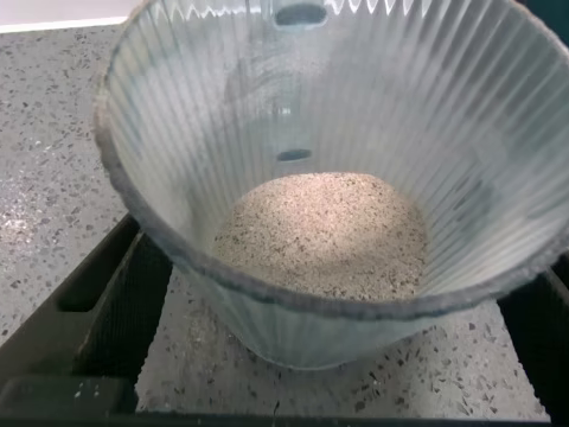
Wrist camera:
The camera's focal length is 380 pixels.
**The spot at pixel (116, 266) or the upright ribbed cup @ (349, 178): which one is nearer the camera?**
The spot at pixel (116, 266)

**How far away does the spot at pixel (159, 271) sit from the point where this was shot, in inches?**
4.0 inches

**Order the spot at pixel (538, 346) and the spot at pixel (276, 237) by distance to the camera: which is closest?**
The spot at pixel (538, 346)

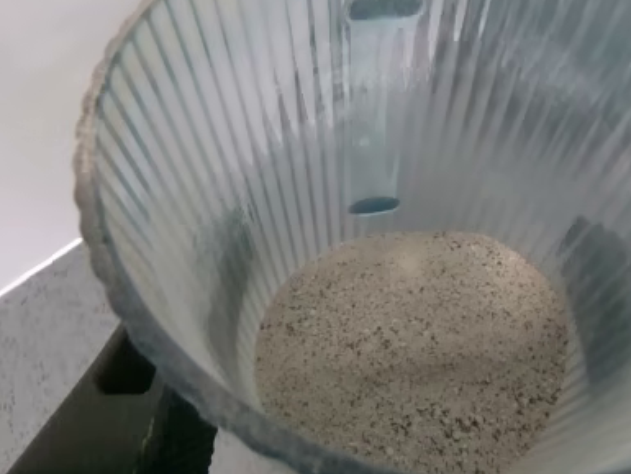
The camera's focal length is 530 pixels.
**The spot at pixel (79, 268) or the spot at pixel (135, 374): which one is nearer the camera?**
The spot at pixel (135, 374)

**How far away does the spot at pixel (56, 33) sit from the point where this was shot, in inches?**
12.2 inches

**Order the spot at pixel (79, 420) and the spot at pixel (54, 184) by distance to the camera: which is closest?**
The spot at pixel (79, 420)

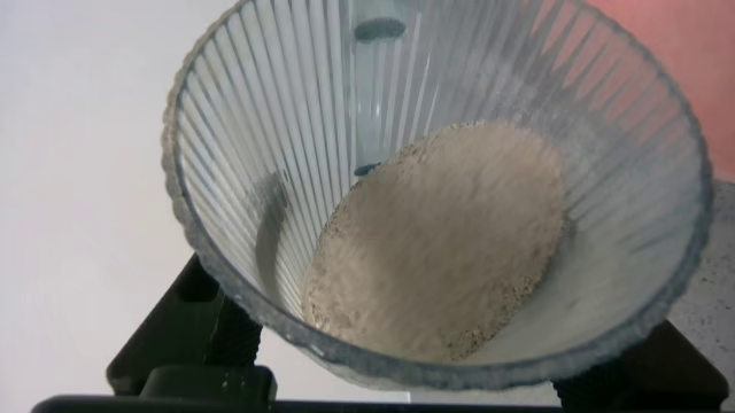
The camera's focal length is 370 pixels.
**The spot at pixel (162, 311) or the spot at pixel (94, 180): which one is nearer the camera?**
The spot at pixel (162, 311)

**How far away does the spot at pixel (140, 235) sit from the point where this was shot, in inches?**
13.4 inches

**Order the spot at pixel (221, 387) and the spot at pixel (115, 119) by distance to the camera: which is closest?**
The spot at pixel (221, 387)

